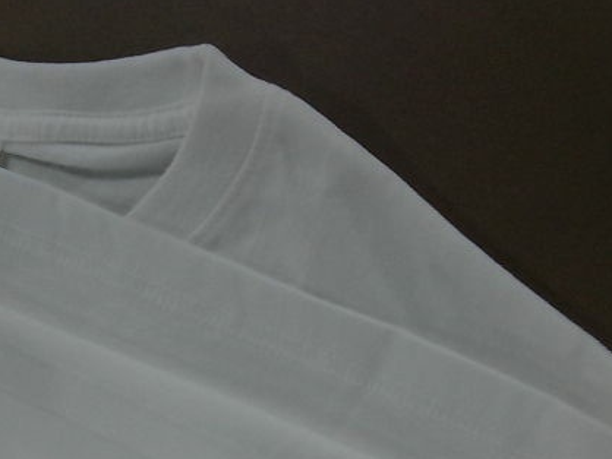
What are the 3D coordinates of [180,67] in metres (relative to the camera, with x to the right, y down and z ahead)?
(-0.041, -0.053, 0.226)

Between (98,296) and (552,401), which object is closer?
(552,401)

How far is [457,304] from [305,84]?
0.280 feet

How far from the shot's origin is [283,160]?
0.22 meters

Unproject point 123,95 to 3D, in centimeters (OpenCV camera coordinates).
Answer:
(-6.1, -4.5, 22.9)

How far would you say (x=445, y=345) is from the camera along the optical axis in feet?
0.70

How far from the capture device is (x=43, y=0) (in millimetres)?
235

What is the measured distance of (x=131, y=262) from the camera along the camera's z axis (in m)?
0.23

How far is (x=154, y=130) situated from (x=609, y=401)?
0.17m

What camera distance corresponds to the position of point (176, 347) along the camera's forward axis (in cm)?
22.7

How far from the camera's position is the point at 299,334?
220 mm

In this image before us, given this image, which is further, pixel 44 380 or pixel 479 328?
pixel 44 380

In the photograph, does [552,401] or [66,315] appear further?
[66,315]

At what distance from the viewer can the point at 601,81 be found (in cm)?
20.7

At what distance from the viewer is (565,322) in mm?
208

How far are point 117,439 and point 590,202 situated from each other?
173mm

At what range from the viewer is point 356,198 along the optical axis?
218 millimetres

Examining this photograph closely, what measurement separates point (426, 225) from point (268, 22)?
8.3 cm

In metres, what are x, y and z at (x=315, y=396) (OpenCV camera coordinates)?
(0.003, 0.055, 0.220)

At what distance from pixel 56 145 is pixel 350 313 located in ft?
0.38
